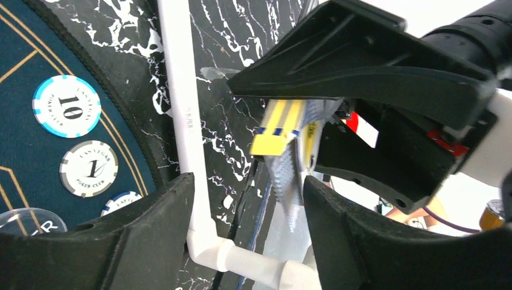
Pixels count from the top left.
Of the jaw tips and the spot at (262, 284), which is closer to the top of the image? the jaw tips
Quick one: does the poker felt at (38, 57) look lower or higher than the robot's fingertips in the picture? higher
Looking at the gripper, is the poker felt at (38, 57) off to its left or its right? left
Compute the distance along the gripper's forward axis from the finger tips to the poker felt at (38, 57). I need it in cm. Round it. approximately 6 cm
